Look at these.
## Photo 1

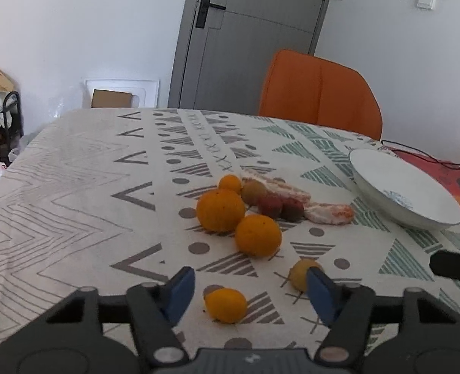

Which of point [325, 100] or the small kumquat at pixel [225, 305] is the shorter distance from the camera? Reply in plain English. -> The small kumquat at pixel [225, 305] is nearer.
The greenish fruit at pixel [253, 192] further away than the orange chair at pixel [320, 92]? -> nope
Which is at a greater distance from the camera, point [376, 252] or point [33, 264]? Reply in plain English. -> The farther one is point [376, 252].
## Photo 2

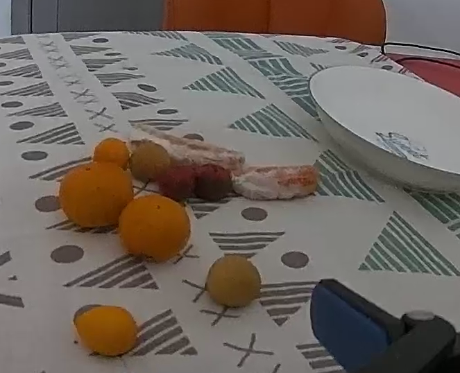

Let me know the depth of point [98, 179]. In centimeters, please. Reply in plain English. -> Somewhere near 28.5 cm.
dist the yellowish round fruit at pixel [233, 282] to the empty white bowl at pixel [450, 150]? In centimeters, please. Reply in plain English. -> Estimated: 30.5 cm.
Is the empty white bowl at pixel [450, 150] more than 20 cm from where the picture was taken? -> yep
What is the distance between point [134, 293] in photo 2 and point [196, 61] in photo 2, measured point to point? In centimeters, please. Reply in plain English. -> They're about 33.9 cm apart.
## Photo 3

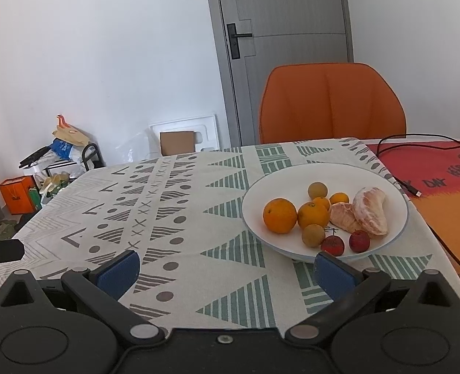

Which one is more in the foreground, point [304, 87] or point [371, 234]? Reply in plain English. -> Should be point [371, 234].
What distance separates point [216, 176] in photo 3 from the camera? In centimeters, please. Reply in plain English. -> Its depth is about 49.2 cm.
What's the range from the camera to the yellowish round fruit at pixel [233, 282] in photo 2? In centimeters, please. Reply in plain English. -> About 25.9 cm from the camera.
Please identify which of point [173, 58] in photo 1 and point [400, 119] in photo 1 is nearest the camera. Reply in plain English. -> Point [400, 119] in photo 1 is closer.
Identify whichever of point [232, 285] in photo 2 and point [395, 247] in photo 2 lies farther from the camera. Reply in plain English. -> Point [395, 247] in photo 2 is more distant.
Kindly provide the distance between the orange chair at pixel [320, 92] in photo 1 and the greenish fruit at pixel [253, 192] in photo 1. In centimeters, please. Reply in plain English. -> Best guess: 72.1 cm.
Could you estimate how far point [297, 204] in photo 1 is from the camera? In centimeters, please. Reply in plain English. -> That's 28.9 cm.
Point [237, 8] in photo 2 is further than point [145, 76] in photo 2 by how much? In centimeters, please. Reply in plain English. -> 40.2 cm farther.
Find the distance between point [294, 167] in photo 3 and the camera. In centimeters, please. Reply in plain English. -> I'd estimate 40.2 cm.
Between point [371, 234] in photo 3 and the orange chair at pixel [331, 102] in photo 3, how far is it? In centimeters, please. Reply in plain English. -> Just about 64.1 cm.
